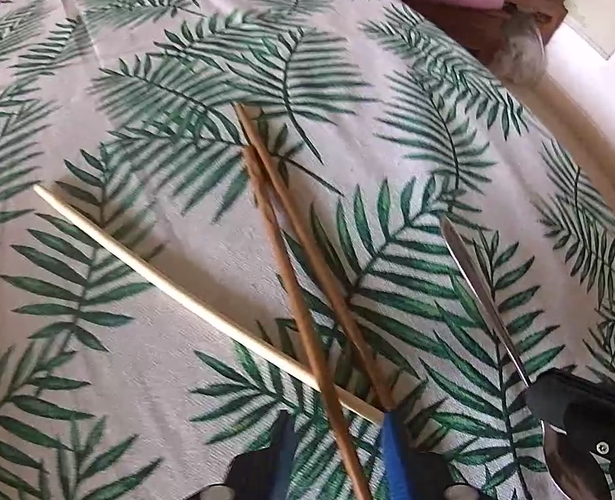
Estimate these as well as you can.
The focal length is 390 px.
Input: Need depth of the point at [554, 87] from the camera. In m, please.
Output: It's roughly 1.303 m from the lens.
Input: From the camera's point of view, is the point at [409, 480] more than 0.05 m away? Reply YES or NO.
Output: YES.
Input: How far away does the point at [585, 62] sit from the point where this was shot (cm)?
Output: Around 114.0 cm.
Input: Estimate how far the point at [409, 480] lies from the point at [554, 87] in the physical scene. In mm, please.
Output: Around 1761 mm.
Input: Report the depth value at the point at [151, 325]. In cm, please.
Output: The depth is 13.8 cm.
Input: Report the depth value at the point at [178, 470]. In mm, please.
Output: That's 113 mm.
